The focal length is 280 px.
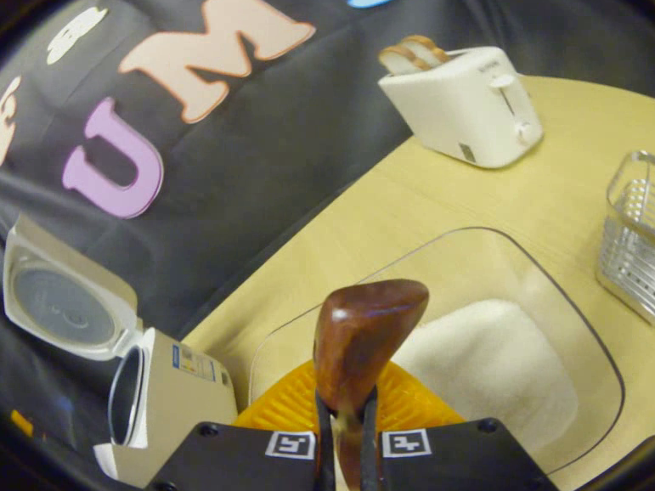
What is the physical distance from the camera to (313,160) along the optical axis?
1.939ft

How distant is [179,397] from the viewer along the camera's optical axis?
217 mm

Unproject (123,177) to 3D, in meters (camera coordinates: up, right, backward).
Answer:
(0.181, -0.491, -0.490)

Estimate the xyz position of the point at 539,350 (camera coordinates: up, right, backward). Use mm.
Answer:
(-83, 144, -131)

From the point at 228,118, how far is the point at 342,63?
11.20 inches

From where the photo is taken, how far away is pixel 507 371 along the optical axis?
13.7cm

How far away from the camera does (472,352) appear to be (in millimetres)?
166

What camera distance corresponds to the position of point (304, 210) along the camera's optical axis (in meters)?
0.655

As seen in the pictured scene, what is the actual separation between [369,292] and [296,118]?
0.559 metres

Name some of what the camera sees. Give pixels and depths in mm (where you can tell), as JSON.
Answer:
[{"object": "wooden spoon", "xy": [365, 335], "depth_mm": 77}, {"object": "wooden table", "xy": [415, 189], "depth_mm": 400}, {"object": "open cooker", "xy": [160, 385], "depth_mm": 209}, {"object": "clear glass dish", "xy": [567, 316]}, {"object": "white toaster", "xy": [465, 104], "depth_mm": 233}]

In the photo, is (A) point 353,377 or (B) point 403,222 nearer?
(A) point 353,377

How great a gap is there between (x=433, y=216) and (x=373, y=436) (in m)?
0.321

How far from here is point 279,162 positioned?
57.8 centimetres

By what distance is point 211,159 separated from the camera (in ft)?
1.759

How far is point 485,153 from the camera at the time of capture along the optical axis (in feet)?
0.909

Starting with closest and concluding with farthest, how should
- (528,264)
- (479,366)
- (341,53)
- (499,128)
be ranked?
(479,366)
(528,264)
(499,128)
(341,53)

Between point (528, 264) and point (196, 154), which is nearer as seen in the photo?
point (528, 264)

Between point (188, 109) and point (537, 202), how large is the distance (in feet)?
2.127
